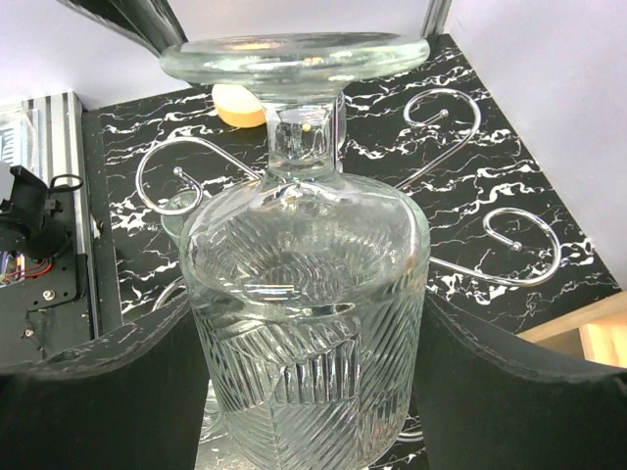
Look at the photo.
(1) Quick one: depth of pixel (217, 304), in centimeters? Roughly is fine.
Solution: 9 cm.
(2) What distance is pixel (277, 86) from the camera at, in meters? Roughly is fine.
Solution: 0.08 m.
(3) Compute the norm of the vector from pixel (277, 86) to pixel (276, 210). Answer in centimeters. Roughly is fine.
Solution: 3 cm.
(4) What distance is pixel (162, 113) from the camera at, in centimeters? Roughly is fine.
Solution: 69 cm.
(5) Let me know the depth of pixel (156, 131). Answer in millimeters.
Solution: 669 mm.
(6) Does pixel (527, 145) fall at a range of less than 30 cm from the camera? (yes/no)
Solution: No.
